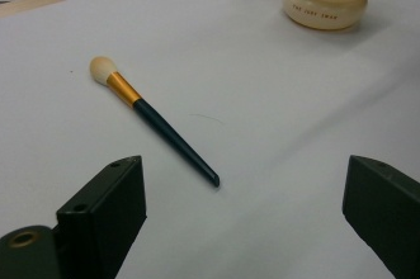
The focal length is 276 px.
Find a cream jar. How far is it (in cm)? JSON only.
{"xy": [325, 11], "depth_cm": 31.0}
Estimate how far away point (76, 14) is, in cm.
34.6
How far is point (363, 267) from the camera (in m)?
0.166
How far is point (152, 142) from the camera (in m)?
0.220
